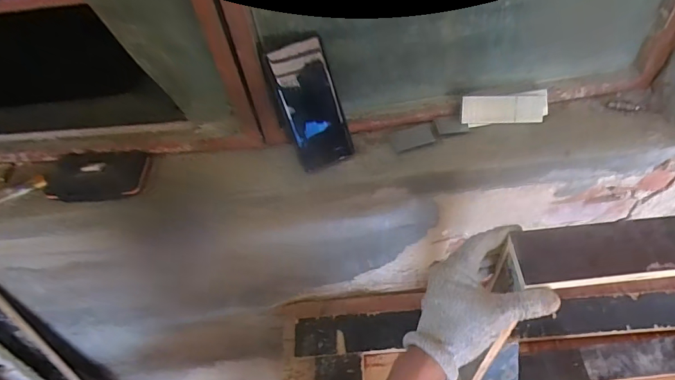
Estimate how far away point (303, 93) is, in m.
0.552
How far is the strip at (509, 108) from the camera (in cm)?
61.5
